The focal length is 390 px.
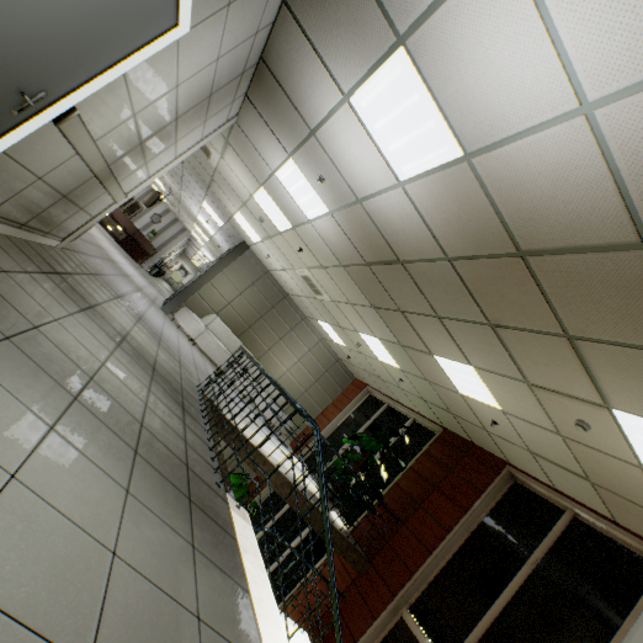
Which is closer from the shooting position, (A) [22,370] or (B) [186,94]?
(A) [22,370]

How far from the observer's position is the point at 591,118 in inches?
90.3

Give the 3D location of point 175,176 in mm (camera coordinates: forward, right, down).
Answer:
(13847, -5175, -5143)

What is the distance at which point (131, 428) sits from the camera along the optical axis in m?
2.78

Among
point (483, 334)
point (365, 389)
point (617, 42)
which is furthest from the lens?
point (365, 389)

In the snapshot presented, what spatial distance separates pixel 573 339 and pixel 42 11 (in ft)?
14.8

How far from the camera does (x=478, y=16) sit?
7.72 ft

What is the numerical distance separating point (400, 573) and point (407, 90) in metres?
7.94

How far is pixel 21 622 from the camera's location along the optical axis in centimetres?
108

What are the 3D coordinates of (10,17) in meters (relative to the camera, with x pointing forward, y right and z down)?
(1.71, -1.38, -1.35)

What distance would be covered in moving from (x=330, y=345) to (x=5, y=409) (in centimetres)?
1210

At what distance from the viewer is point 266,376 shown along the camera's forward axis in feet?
15.5

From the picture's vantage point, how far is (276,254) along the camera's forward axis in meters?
10.5

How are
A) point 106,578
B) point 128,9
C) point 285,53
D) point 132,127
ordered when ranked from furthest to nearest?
point 285,53, point 132,127, point 128,9, point 106,578

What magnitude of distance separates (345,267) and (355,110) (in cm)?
350

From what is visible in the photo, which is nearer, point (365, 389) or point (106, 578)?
point (106, 578)

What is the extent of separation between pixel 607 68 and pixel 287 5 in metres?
2.83

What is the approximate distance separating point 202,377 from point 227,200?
16.4 ft

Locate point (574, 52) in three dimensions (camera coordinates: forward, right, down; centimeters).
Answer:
(211, 137, -146)

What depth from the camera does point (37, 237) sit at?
455cm

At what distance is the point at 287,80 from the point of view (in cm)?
437

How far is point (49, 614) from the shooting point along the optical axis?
1175mm

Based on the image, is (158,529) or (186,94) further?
(186,94)
